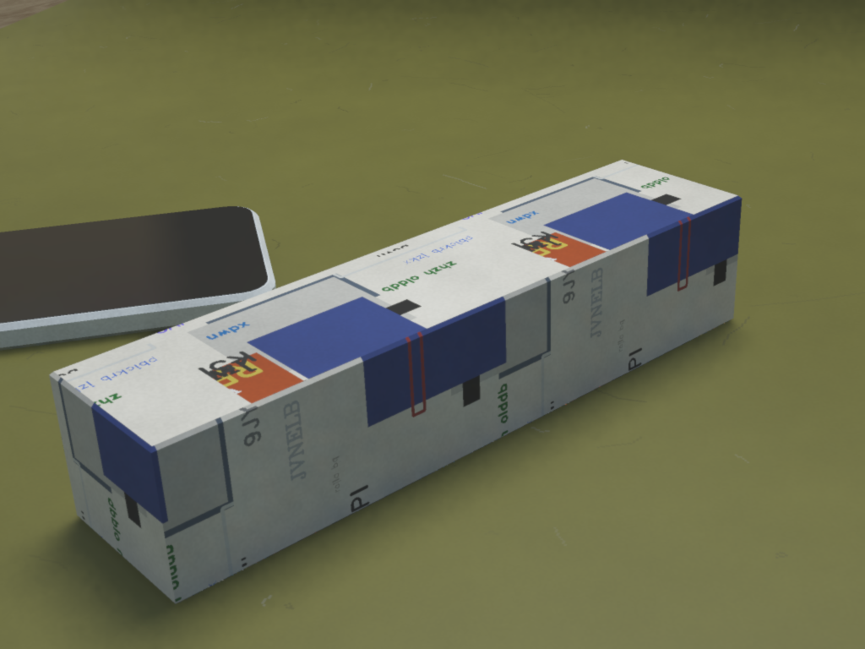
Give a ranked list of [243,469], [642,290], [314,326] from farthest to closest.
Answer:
[642,290] > [314,326] > [243,469]

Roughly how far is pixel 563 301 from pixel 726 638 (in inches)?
3.72

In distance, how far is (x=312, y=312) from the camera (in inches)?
11.54

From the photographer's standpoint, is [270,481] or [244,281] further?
[244,281]

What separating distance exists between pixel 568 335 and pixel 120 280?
143mm

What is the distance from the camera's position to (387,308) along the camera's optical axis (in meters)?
0.293

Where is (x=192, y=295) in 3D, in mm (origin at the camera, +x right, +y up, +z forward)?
(-69, 8, 372)

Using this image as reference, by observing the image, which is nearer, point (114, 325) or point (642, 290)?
point (642, 290)

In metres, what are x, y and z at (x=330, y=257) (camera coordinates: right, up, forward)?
(-0.032, 0.021, 0.413)

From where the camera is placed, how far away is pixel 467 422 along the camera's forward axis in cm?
30.1

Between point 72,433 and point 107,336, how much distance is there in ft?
0.322

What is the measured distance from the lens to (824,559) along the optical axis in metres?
0.266

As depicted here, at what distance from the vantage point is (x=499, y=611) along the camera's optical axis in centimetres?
25.5

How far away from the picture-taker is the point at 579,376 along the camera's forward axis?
0.324m

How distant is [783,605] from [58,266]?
241 millimetres

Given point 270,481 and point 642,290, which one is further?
point 642,290

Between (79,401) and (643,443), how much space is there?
0.130 meters

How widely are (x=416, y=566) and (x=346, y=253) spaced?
0.538 ft

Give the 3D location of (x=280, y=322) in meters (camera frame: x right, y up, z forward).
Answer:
(-0.034, 0.000, 0.289)

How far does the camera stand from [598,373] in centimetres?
32.9

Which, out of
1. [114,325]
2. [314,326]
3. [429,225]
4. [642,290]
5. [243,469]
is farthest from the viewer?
[429,225]

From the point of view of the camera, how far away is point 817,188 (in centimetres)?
44.8

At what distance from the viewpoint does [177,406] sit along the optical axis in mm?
258
